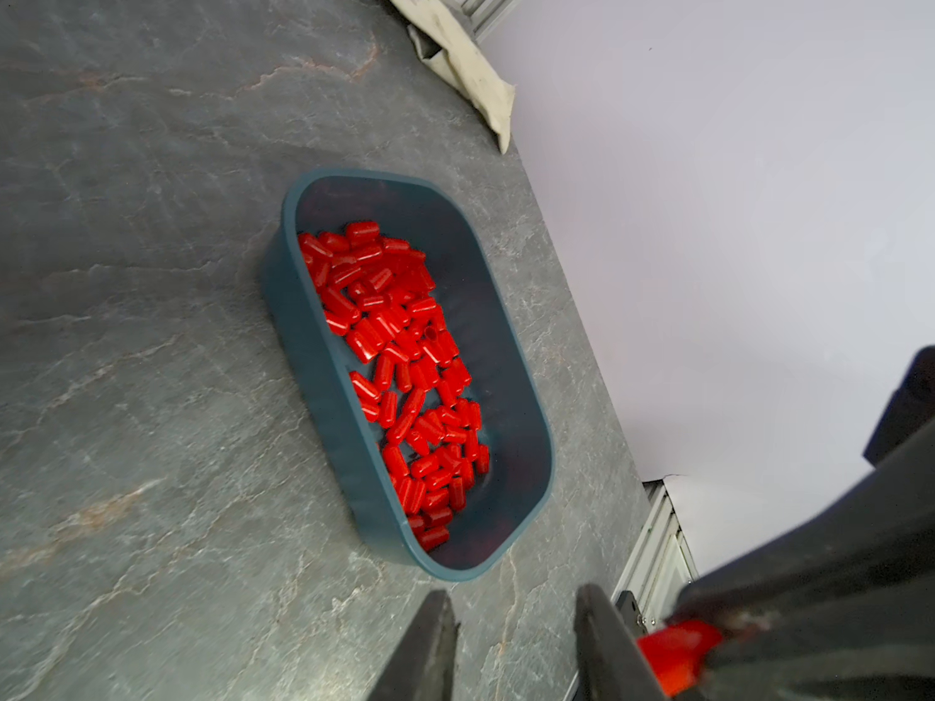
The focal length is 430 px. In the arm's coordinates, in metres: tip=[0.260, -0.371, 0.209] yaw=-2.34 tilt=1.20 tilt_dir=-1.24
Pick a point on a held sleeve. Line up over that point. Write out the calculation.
Held sleeve: at (676, 649)
Going straight down, the gripper lands at: (203, 619)
Gap right in the picture ≈ 0.017 m
Gap up in the picture ≈ -0.006 m
Picture right, in the arm's axes = (cos(yaw), sin(yaw)) = (cos(-2.34), sin(-2.34)) = (-0.696, -0.718)
Picture up, in the arm's axes = (-sin(yaw), cos(yaw)) = (0.718, -0.696)
Move = gap right × picture right + gap up × picture up = 0.017 × (-0.696, -0.718) + (-0.006) × (0.718, -0.696) = (-0.016, -0.008) m
New position = tip + move = (0.260, -0.371) + (-0.016, -0.008) = (0.244, -0.379) m
Distance to move = √((-0.016)² + (-0.008)²) = 0.018 m
Lined up already (within 0.02 m)? 0.018 < 0.02, so yes
